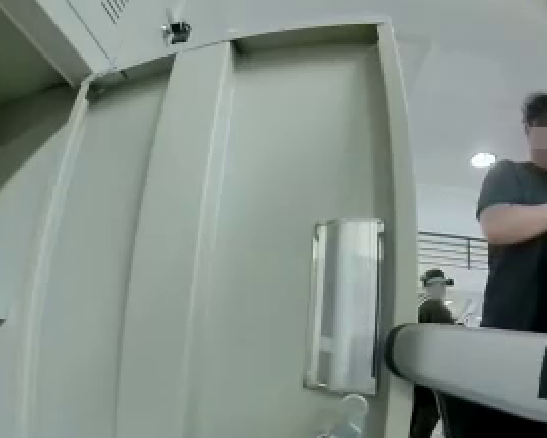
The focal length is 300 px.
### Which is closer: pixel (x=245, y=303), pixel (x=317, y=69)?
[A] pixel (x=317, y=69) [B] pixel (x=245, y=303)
B

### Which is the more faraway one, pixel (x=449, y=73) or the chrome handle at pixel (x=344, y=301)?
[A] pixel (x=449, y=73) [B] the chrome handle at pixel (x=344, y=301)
A

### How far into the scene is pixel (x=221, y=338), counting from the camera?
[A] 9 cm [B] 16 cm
B

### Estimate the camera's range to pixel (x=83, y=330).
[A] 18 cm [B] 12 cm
A

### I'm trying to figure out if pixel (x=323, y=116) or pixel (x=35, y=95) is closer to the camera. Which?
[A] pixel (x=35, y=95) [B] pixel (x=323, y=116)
B

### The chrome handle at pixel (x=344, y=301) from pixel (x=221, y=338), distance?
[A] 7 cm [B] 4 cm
A

